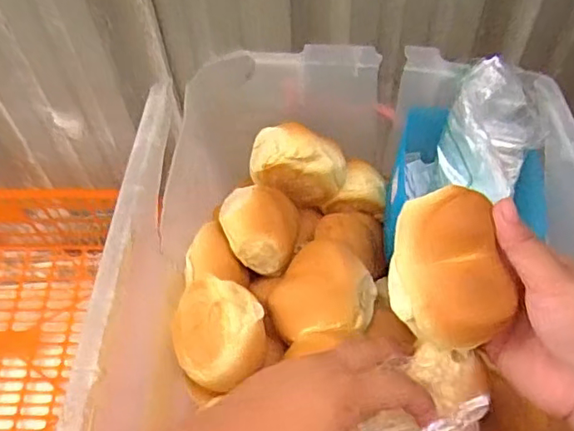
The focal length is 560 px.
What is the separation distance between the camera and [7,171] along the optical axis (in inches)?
31.22

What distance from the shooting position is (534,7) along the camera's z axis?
2.020 feet

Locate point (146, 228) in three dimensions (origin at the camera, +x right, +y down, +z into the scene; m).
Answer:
(-0.105, 0.010, 0.420)

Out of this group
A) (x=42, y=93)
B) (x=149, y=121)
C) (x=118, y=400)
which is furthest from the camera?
(x=42, y=93)

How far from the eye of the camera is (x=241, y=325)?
1.315 feet

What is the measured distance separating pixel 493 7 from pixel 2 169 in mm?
668

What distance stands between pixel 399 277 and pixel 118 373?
0.192m

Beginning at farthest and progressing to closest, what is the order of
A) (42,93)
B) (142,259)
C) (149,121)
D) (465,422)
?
1. (42,93)
2. (149,121)
3. (142,259)
4. (465,422)

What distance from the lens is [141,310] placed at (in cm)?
40.5

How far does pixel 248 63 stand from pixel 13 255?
0.522 metres

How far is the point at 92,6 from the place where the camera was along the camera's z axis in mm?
578

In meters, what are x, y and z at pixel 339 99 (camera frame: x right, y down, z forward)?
(0.049, -0.107, 0.516)

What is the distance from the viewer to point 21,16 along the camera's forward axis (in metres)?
0.576

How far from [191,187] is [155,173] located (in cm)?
5.6

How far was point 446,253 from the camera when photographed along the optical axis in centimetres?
29.7

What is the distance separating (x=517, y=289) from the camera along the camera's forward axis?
0.303m

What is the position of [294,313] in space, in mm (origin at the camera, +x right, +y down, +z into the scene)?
(6, 73, 420)

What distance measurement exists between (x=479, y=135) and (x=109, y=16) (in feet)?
1.345

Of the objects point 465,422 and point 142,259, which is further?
point 142,259

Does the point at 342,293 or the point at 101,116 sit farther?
the point at 101,116

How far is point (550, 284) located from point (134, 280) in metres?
0.267

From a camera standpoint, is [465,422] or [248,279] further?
[248,279]

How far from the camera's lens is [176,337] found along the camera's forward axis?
43.1 cm
